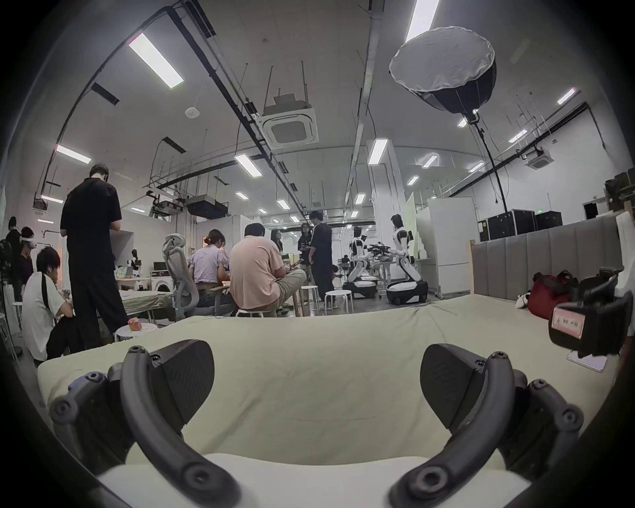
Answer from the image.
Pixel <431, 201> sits 111.8 in from the camera.
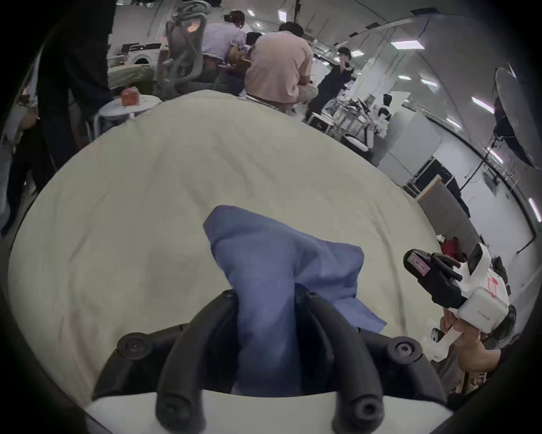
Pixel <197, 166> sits 10.6 in from the camera.
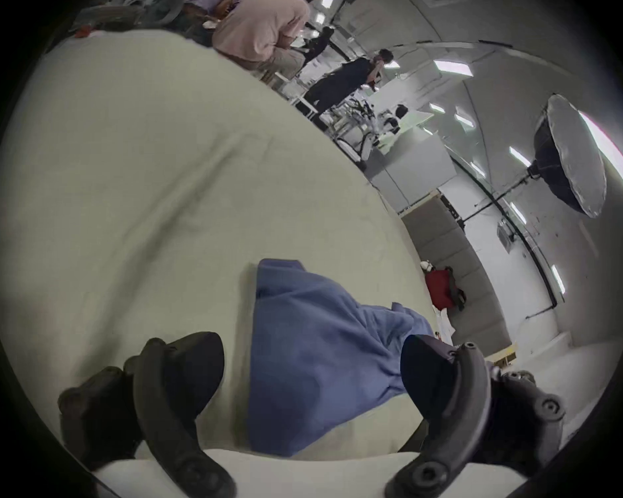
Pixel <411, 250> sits 36.9 in from the camera.
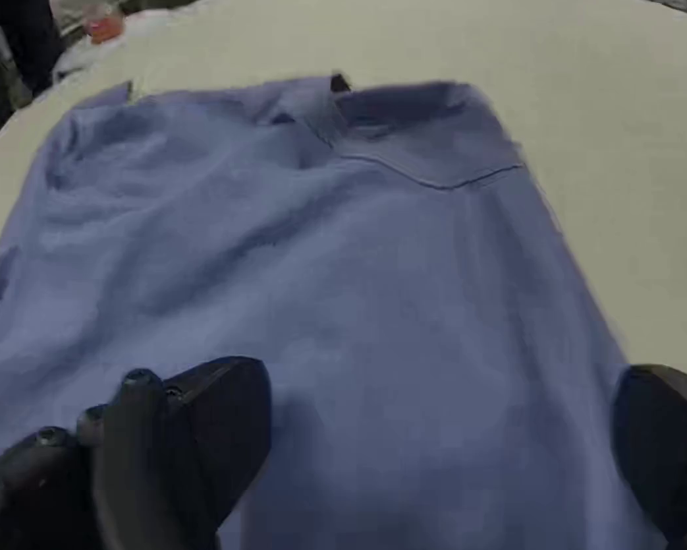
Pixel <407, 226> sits 6.6 in from the camera.
